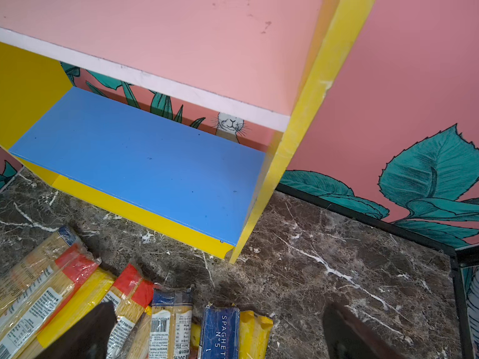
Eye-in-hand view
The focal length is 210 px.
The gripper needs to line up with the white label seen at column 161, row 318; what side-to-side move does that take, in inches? My estimate is 4.0 inches left.
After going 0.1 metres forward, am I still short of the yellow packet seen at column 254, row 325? yes
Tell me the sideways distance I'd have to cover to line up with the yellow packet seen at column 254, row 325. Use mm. Maybe 72 millimetres right.
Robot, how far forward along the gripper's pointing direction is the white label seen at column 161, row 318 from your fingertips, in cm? 17.4 centimetres forward.
